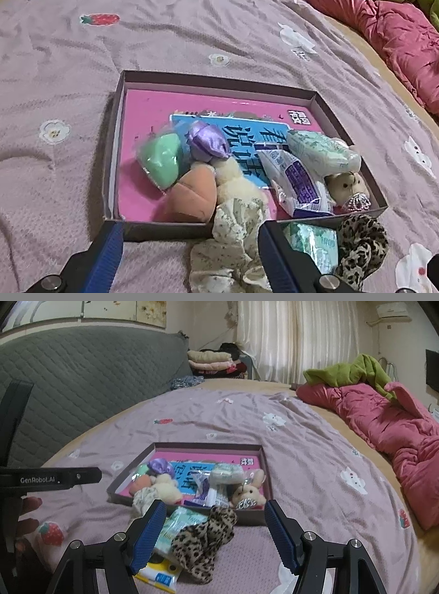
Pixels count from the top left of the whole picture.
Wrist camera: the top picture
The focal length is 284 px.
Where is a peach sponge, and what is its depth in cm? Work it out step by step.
Pixel: (194, 193)
Endpoints: (190, 170), (190, 222)
Apparent size = 222 - 170 = 52 px
Actual size: about 4.2 cm
Distance = focal length * actual size / apparent size = 284 * 4.2 / 52 = 22.9 cm
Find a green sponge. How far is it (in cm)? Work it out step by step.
Pixel: (162, 157)
Endpoints: (145, 172), (181, 146)
Apparent size = sqrt((181 - 145)^2 + (172 - 146)^2) = 44 px
Actual size: about 4.1 cm
Distance = focal length * actual size / apparent size = 284 * 4.1 / 44 = 26.5 cm
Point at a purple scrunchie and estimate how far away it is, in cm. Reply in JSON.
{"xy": [208, 142], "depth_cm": 24.6}
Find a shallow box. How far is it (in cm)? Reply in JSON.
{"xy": [122, 89], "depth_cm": 34.8}
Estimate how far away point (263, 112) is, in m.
0.395
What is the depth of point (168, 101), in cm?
37.0
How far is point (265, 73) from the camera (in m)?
0.459
